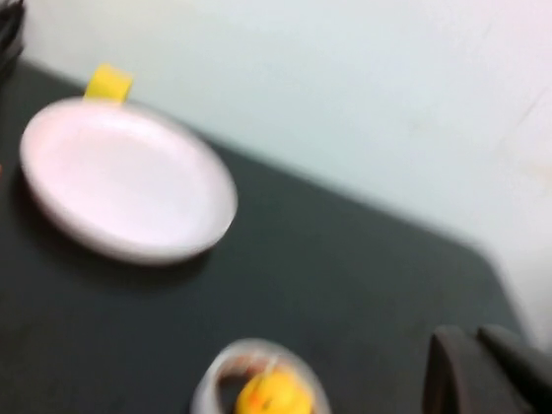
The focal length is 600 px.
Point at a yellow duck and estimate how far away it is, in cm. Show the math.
Position in the image: (268, 399)
Edge pixels: (237, 399), (311, 399)
Span in pixels = 311 − 237 = 74 px
True span ≈ 5.3 cm
Distance = focal length × true span ÷ span in pixels = 600 × 5.3 ÷ 74 = 43.0 cm
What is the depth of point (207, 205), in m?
0.569
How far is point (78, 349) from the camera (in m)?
0.400
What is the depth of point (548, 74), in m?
0.675
